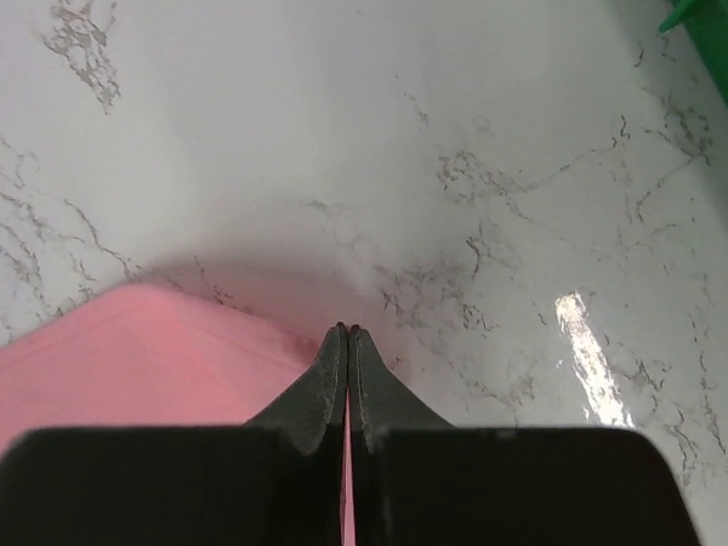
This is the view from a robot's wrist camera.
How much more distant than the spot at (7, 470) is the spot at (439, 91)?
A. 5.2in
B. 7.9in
A
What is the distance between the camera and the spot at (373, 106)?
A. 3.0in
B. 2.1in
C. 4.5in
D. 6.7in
D
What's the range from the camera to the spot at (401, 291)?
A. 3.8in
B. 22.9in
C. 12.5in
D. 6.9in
D
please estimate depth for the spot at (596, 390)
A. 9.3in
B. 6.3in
B
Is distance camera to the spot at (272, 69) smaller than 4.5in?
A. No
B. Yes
A
